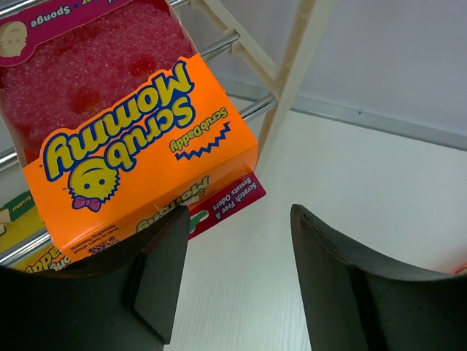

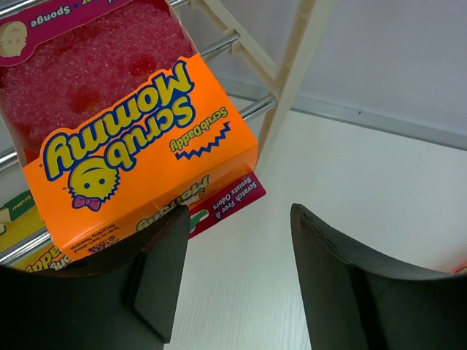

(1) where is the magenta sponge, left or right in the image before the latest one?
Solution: left
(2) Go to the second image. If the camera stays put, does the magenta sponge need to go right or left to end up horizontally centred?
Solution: right
